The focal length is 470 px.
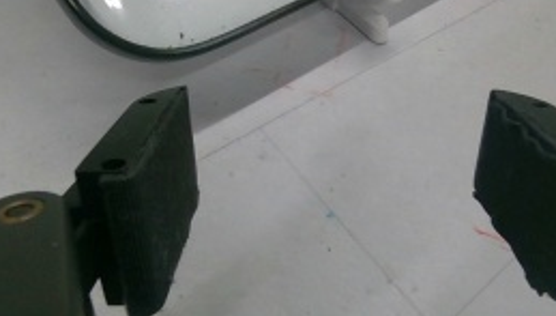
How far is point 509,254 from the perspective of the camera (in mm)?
154

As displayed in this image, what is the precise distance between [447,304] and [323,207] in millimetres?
50

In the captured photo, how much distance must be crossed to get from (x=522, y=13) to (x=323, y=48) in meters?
0.111

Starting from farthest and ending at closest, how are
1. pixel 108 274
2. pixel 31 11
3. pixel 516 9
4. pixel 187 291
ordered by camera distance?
pixel 516 9 → pixel 31 11 → pixel 187 291 → pixel 108 274

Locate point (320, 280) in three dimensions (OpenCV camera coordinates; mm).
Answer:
(14, 38, 143)

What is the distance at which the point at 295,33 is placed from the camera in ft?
0.670

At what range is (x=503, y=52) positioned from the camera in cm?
21.1

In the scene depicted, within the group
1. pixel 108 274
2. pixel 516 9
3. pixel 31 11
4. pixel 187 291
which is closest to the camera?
pixel 108 274

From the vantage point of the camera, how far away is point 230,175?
16.1 centimetres

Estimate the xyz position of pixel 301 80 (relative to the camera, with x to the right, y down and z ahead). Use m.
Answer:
(0.010, -0.031, 0.189)

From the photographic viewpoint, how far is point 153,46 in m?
0.145

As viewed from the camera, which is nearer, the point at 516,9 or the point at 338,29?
the point at 338,29

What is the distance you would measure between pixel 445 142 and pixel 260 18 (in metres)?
0.084

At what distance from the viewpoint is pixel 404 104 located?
0.187 meters

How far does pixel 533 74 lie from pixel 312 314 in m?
0.152

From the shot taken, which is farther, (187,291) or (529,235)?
(187,291)

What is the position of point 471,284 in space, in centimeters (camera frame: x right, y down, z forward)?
(6.3, 4.1, 14.7)

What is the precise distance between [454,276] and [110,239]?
0.112 metres

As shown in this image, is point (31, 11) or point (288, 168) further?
point (31, 11)

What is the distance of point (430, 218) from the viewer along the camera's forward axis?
0.523 ft

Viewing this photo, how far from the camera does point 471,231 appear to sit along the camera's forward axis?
0.158 metres

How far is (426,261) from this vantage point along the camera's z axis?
0.492 ft
